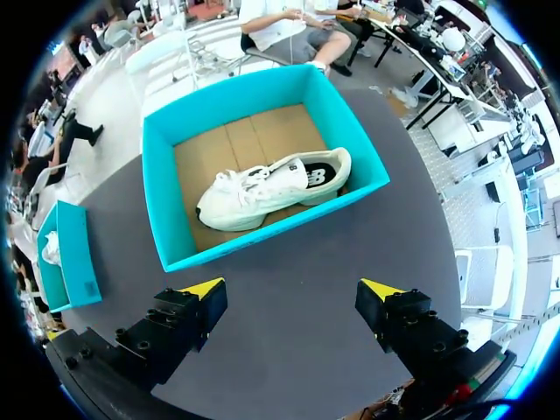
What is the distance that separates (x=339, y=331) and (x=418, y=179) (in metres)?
0.462

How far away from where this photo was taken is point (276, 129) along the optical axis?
15.95 inches

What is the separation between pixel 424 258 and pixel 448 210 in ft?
5.059

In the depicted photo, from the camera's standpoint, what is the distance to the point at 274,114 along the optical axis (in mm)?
411

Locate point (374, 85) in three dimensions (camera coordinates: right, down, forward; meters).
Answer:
(0.933, -1.478, 1.554)

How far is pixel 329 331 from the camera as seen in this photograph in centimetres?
34.9

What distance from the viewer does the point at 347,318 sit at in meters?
0.357

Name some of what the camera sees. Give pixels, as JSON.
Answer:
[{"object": "shoebox", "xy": [280, 229]}]

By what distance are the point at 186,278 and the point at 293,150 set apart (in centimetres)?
37.2

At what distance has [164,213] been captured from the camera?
250mm

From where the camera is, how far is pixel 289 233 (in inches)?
14.75

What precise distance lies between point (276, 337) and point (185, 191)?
376 millimetres

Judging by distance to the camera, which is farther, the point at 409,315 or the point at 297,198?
the point at 297,198

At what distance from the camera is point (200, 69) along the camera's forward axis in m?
1.316

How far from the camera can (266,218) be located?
0.375m

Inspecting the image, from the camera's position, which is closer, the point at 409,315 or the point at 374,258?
the point at 409,315

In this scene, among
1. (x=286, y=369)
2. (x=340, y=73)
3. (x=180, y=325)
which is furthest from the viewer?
(x=340, y=73)

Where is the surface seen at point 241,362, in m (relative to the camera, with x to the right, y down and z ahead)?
(-0.117, 0.340, 0.312)
